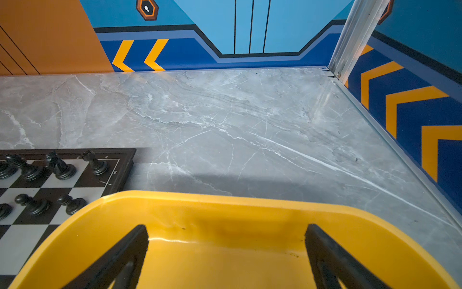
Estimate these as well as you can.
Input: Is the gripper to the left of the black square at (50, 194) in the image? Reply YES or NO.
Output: NO
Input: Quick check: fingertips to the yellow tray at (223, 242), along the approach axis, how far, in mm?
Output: 34 mm in the pointing direction.
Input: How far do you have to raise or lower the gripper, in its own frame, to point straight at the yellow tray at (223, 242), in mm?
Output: In the gripper frame, the vertical correction needed to align with the yellow tray at (223, 242) is 61 mm down.
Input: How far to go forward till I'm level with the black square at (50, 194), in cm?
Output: The black square at (50, 194): 7.0 cm.
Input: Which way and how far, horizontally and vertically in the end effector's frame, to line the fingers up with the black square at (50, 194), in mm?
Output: Shift 185 mm to the left and 38 mm down.
